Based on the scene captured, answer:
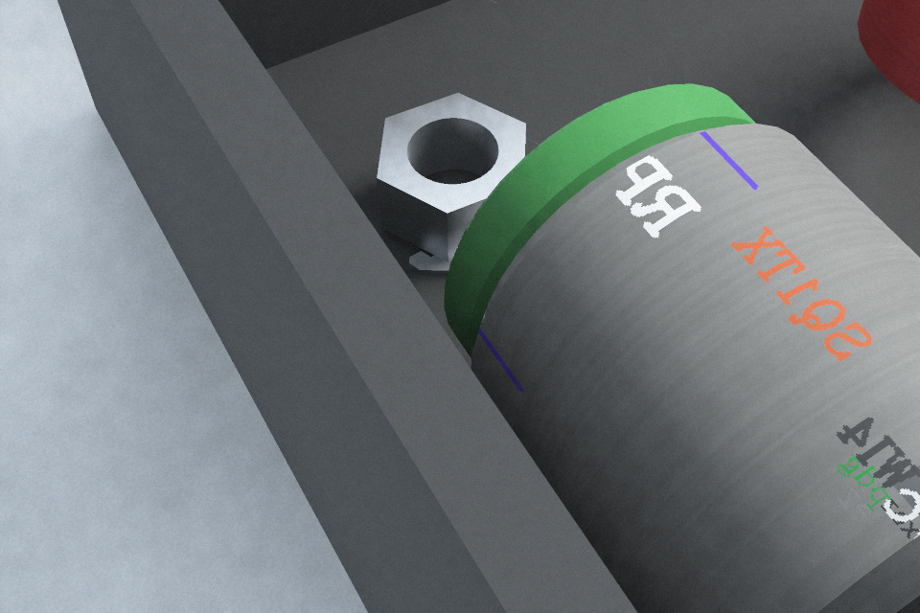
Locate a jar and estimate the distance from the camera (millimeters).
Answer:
(704, 357), 198 millimeters

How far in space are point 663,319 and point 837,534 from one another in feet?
0.15

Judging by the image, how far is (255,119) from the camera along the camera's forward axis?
7.27 inches

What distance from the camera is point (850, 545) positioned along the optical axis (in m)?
0.18

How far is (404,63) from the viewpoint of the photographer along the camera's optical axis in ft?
1.20

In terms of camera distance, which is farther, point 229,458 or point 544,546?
point 229,458

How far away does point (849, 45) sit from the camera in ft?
1.21

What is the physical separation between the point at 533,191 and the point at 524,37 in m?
0.16

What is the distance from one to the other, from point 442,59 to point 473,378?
0.746 ft

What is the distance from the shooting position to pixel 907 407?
0.18 metres

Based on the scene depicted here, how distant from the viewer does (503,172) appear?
305mm

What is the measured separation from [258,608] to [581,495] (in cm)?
8.8

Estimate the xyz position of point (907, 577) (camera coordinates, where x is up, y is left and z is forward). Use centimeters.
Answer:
(-4.1, -6.8, 17.6)

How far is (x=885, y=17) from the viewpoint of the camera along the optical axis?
29.6cm

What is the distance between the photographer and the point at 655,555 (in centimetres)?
20.0

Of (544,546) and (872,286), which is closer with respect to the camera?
(544,546)

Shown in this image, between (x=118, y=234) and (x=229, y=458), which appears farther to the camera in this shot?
(x=118, y=234)

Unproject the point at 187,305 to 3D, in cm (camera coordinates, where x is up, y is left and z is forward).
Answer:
(0.0, 7.3, 31.2)
